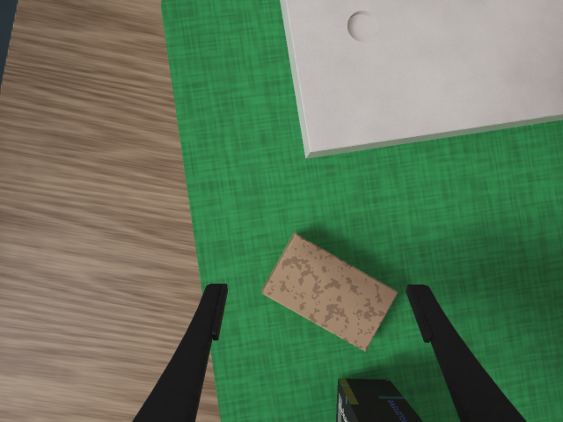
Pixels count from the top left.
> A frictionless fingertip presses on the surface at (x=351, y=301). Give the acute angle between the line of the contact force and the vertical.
0°.
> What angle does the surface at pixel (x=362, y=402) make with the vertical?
0°.
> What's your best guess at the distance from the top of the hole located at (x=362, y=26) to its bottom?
3 millimeters.
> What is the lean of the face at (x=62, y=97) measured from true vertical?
90°.
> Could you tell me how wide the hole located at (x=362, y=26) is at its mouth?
16 millimeters.
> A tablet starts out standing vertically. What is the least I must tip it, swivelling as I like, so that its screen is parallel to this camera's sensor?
86°.
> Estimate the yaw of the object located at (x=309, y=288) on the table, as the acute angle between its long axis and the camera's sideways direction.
30°.
